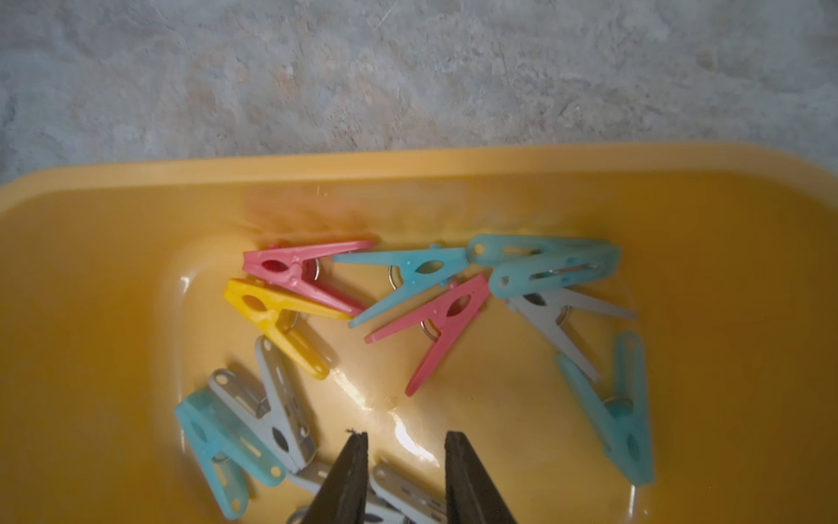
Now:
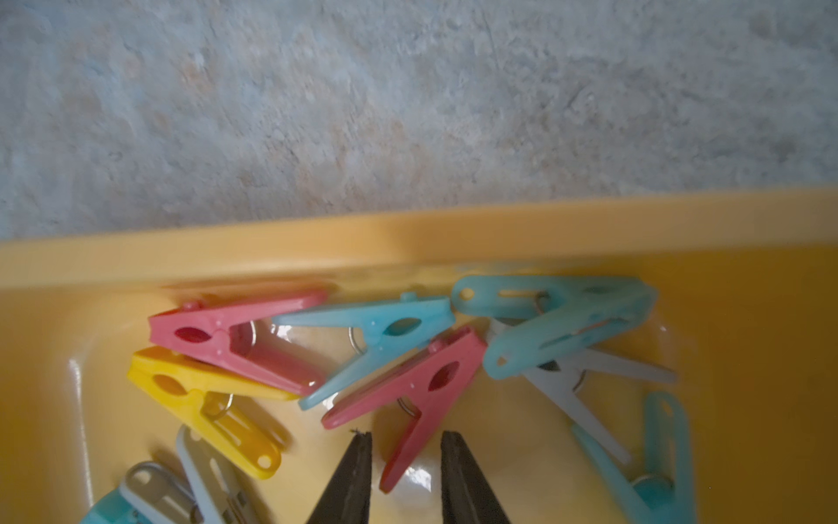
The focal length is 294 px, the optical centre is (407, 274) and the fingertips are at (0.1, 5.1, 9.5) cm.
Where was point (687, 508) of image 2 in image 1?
[642, 420]
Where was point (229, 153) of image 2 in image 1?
[305, 138]
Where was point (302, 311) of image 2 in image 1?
[356, 251]
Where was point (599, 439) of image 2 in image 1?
[578, 362]
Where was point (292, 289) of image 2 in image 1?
[348, 238]
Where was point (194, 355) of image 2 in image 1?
[275, 281]
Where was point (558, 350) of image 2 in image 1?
[544, 285]
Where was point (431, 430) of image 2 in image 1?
[446, 349]
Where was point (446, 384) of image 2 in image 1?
[460, 311]
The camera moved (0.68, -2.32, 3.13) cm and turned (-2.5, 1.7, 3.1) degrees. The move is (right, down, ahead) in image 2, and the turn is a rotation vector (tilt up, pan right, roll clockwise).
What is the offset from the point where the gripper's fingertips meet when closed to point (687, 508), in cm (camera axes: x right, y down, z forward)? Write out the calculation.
In image 1: (642, 420)
Lens distortion: small
Without the rotation = (642, 420) rotated by (2.5, -1.7, -3.1) degrees = (631, 389)
Disparity in y = 389 - 508 = -119 px
Pixels from centre = 389 - 274 = 115 px
Depth = (focal length × move down - pixels from centre × move ahead) / disparity = (294 × (-2.32) - 115 × 3.13) / (-119) = (-682.08 - 359.95) / (-119) = -1042.03 / (-119) = 8.8 cm
Right of the camera ≈ 8.5 cm
Down from the camera ≈ 6.5 cm
From the fingertips = (right, down, depth) - fingertips = (8.5, 6.5, 8.8) - (0.1, 5.1, 9.5) = (8.4, 1.4, -0.7) cm
Is that point where the fingertips would close? no
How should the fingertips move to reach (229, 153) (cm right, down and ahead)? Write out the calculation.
In image 1: (305, 138)
Lens distortion: small
Without the rotation = (305, 138) rotated by (2.5, -1.7, -3.1) degrees = (285, 127)
Disparity in x = 285 - 229 = 56 px
Pixels from centre = 285 - 407 = -122 px
Depth = (focal length × move right - pixels from centre × move ahead) / disparity = (294 × 0.68 - (-122) × 3.13) / 56 = (199.92 - (-381.86)) / 56 = 581.78 / 56 = 10.4 cm
Right of the camera ≈ -6.3 cm
Down from the camera ≈ -4.0 cm
From the fingertips = (right, down, depth) - fingertips = (-6.3, -4.0, 10.4) - (0.1, 5.1, 9.5) = (-6.4, -9.1, 0.9) cm
Is that point where the fingertips would close? no
